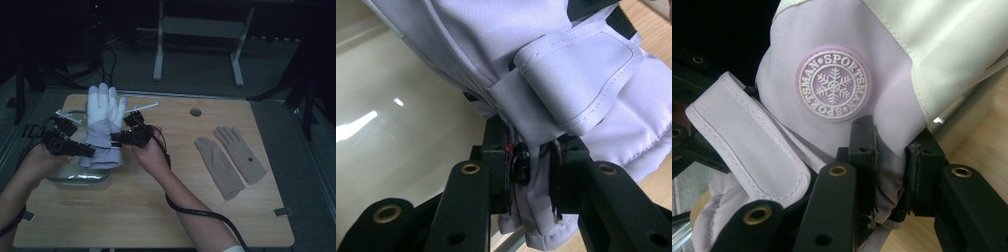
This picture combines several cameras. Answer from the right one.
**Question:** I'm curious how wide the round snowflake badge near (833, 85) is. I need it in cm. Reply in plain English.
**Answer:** 2.6 centimeters or so.

